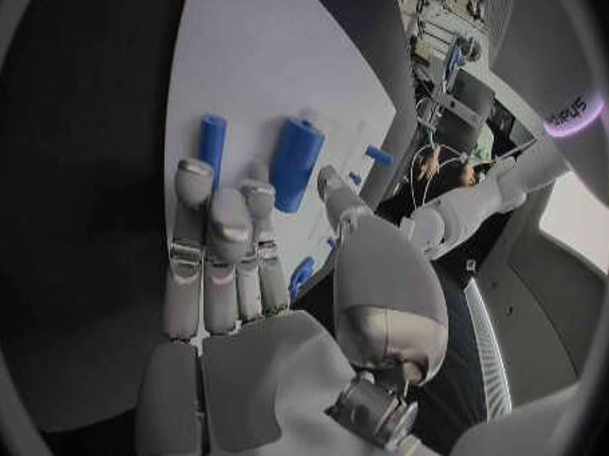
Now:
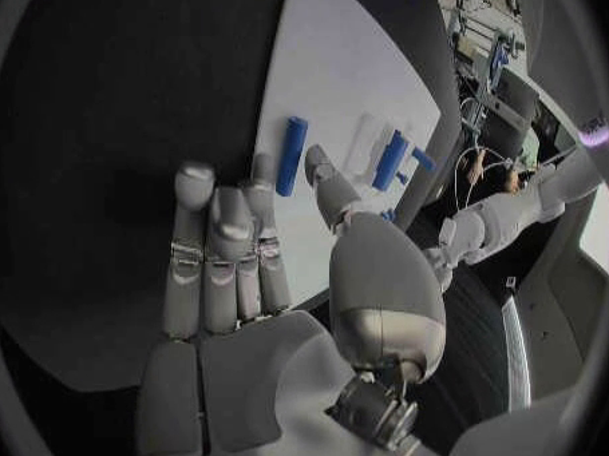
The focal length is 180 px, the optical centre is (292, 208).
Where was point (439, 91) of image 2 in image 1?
[396, 89]
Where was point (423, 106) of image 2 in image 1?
[379, 105]
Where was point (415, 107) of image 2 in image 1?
[370, 106]
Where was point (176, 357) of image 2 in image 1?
on the gripper
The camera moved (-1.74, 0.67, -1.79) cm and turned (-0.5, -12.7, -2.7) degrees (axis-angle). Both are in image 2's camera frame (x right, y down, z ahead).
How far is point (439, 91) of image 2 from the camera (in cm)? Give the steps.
Match in image 1: (396, 89)
Lens distortion: too large to triangulate
Estimated depth ≈ 23.1 cm
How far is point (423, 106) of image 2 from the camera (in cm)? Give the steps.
Match in image 1: (379, 105)
Lens distortion: too large to triangulate
Estimated depth ≈ 21.8 cm
